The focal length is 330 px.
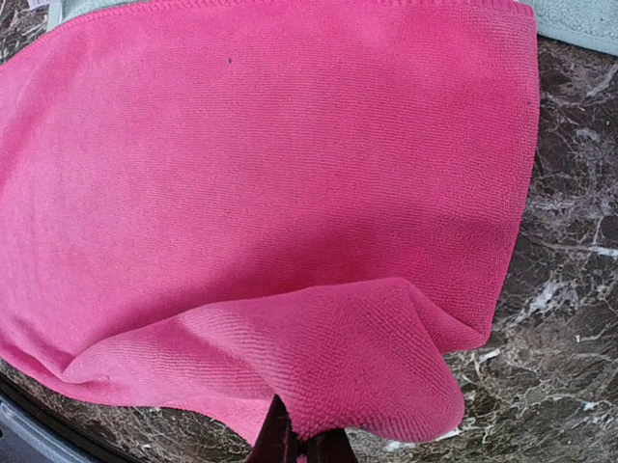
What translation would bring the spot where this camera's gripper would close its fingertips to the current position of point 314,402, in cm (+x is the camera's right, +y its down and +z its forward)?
(0.3, -0.8, -1.7)

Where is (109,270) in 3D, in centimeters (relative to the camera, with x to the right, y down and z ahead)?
(-11.0, 2.2, 16.9)

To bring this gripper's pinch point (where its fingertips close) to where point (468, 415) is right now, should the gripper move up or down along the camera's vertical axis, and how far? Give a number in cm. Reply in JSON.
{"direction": "down", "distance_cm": 4.6}

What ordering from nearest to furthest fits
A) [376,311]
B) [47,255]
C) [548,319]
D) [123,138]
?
[376,311] → [548,319] → [123,138] → [47,255]

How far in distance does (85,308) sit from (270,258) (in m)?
0.138

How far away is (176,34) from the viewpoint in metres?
0.130

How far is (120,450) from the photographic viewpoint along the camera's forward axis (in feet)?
0.713

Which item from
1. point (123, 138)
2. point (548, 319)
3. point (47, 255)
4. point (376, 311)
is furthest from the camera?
point (47, 255)

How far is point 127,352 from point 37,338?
13.2cm

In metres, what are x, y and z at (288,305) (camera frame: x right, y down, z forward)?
(-0.004, 0.024, 0.107)

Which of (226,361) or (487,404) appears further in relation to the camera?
(487,404)

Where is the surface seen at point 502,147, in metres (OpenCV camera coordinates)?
(0.082, -0.034, 0.114)

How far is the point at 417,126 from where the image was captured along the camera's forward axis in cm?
12.1

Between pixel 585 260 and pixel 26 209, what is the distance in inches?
13.19

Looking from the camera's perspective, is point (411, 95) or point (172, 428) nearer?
point (411, 95)

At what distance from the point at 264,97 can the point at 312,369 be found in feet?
0.345

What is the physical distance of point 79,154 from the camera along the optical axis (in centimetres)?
15.8

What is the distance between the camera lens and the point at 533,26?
95mm

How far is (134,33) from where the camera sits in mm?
133

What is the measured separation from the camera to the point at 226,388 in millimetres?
114

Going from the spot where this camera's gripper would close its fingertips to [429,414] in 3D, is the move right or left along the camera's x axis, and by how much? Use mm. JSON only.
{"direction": "right", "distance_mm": 42}

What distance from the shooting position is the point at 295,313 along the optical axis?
10.1cm

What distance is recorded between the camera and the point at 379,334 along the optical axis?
9.9 centimetres

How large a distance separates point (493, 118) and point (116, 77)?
181mm

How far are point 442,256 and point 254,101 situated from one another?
10.2 cm

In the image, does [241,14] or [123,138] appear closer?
[241,14]

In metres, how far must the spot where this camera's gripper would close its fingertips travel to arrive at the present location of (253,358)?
0.020
